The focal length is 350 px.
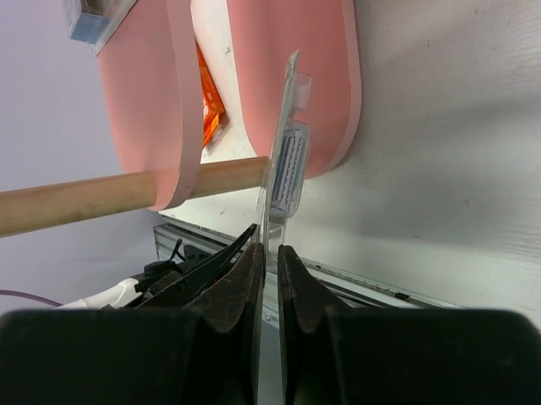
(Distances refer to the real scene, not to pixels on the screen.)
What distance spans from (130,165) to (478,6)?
30.5 cm

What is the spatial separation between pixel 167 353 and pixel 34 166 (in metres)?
0.865

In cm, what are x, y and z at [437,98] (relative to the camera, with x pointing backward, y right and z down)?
(-27.8, 13.5, -8.5)

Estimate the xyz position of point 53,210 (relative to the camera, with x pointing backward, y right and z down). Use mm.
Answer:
(-235, -147, 5)

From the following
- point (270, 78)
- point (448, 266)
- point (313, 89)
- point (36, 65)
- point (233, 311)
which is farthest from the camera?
point (36, 65)

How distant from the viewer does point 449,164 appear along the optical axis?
0.924 ft

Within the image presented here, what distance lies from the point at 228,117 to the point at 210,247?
257 millimetres

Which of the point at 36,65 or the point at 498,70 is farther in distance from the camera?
the point at 36,65

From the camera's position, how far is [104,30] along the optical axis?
294mm

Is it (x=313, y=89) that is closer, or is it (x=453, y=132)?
(x=453, y=132)

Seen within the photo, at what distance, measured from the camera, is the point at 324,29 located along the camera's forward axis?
32.0cm

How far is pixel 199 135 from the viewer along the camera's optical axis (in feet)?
0.747

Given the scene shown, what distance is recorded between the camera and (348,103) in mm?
316

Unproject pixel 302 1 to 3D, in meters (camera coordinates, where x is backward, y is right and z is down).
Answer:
(-0.333, 0.031, -0.196)

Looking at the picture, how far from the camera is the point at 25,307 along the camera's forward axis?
74.8 centimetres

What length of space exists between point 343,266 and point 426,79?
8.52 inches

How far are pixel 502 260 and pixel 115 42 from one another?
1.168ft

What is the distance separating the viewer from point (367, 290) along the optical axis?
38.2 centimetres

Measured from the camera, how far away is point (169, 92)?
0.224m

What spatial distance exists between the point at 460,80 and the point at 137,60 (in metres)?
0.244

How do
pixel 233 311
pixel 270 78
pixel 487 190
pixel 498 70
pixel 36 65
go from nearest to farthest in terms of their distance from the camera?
pixel 233 311, pixel 498 70, pixel 487 190, pixel 270 78, pixel 36 65

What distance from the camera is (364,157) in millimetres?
347

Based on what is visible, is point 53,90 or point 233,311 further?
point 53,90
